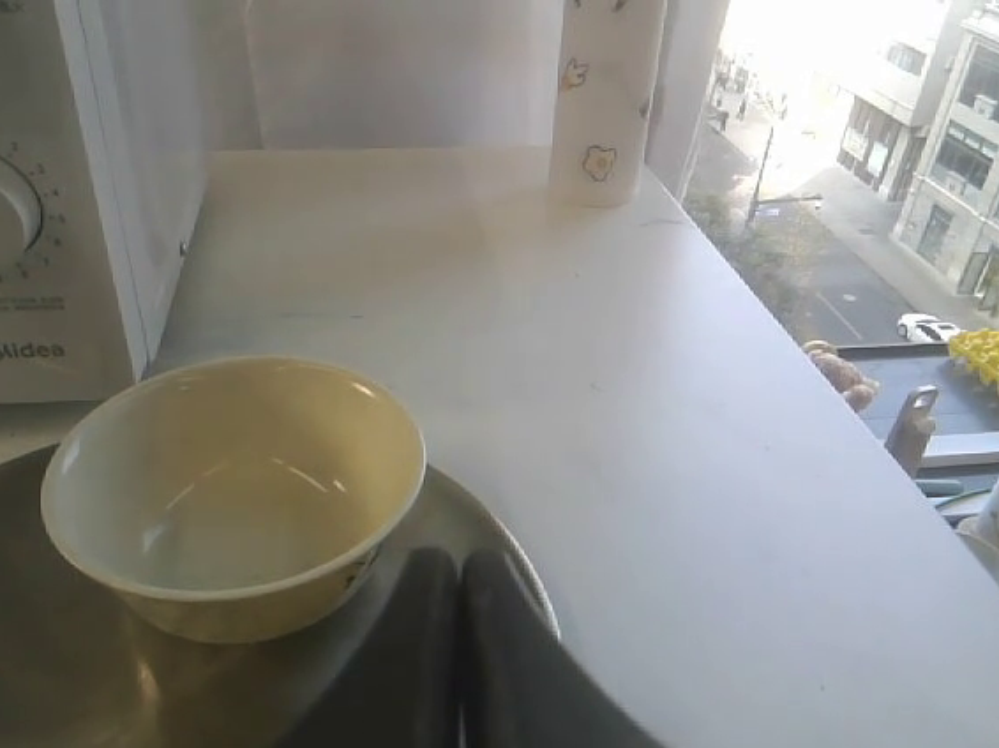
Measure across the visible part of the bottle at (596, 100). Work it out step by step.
True span ≈ 6.3 cm
Opposite edges: (559, 96), (652, 106)
Span in the image = √((652 - 559)² + (106 - 96)²) = 94 px
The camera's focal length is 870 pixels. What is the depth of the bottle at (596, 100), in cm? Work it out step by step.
Depth = focal length · true span / span in the image = 870 · 6.3 / 94 = 58.3 cm
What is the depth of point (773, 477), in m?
0.390
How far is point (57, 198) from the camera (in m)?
0.344
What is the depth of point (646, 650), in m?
0.309
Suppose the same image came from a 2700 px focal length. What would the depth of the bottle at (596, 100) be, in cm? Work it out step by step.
Depth = focal length · true span / span in the image = 2700 · 6.3 / 94 = 181.0 cm
